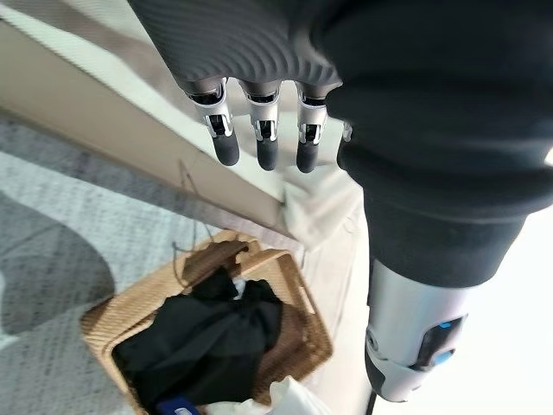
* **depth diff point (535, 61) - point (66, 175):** -0.404 metres
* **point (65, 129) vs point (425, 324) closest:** point (425, 324)
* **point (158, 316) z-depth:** 0.451 metres
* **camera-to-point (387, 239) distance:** 0.069 metres
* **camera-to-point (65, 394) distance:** 0.512 metres
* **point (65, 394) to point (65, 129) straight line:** 0.520 metres
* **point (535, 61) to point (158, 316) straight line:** 0.511 metres
